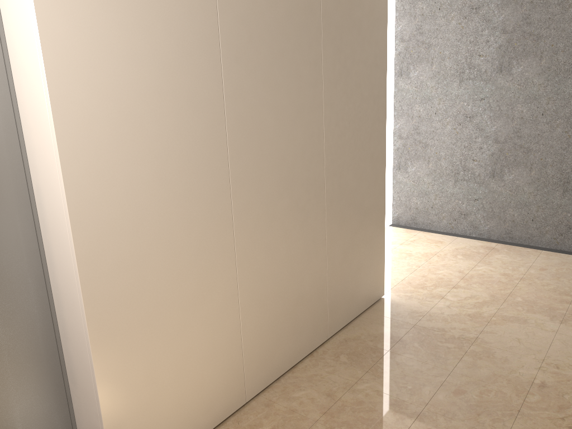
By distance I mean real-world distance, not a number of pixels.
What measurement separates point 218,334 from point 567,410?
1.79 metres

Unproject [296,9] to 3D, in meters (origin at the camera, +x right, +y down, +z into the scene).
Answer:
(0.05, -1.05, 2.54)

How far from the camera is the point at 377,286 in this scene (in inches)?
147

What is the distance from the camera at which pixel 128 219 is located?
1.90 metres

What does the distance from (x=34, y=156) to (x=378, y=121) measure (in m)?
2.28

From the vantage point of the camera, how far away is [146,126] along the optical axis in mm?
1914

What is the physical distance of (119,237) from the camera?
1883 millimetres

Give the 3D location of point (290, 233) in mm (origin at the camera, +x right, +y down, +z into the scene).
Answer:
(23, 107, 2756)

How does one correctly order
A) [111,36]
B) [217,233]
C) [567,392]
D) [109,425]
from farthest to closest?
1. [567,392]
2. [217,233]
3. [109,425]
4. [111,36]

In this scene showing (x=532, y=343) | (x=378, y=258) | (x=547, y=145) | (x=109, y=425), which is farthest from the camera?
(x=547, y=145)

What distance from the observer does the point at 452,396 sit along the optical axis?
2638mm

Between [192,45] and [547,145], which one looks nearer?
[192,45]

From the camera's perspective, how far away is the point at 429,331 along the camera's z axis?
3310 mm

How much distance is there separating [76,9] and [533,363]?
116 inches

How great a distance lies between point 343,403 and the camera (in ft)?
8.60

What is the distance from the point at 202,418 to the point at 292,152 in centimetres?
142

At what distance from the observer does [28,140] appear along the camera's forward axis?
1.76 metres

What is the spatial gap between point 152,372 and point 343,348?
142 centimetres

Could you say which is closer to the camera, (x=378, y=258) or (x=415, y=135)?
(x=378, y=258)

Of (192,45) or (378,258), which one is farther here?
(378,258)

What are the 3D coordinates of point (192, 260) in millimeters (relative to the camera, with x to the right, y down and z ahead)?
(-415, 204, 2198)

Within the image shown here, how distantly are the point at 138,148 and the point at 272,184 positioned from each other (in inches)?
33.1

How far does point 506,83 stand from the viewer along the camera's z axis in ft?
15.1
